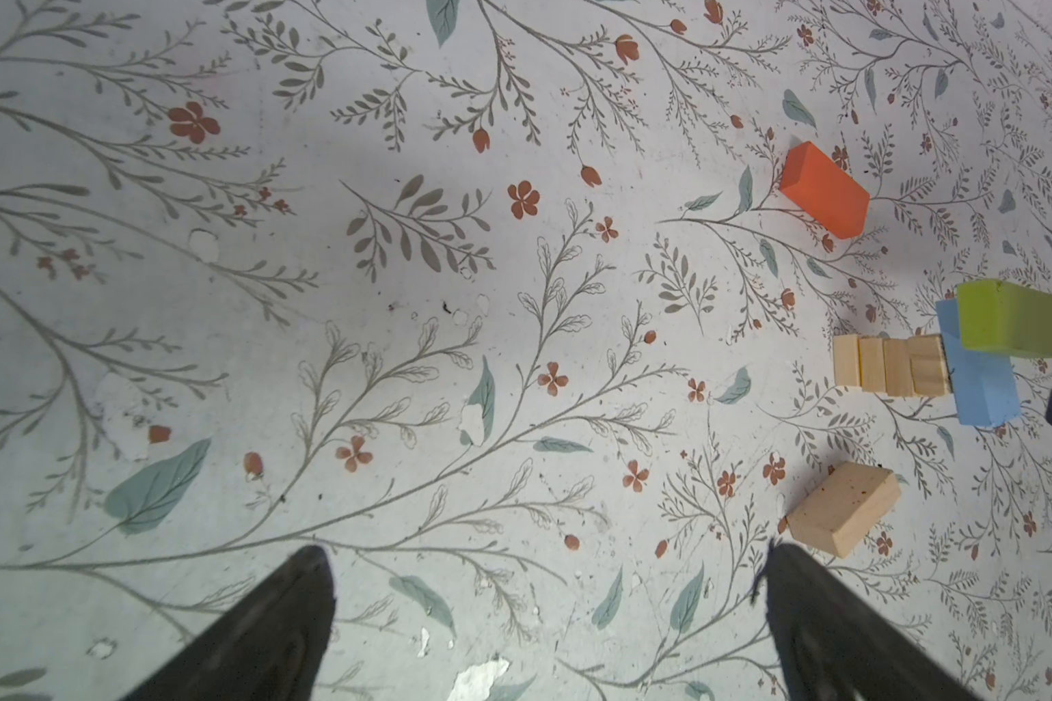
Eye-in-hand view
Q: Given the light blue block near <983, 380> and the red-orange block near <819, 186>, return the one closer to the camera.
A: the light blue block
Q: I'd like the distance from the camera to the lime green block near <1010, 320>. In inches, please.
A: approx. 8.3 inches
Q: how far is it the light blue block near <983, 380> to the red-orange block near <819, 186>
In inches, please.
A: approx. 5.0 inches
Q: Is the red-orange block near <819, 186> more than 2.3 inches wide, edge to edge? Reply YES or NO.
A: NO
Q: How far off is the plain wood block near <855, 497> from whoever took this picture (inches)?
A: approx. 9.9 inches
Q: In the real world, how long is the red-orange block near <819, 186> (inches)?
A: approx. 2.6 inches
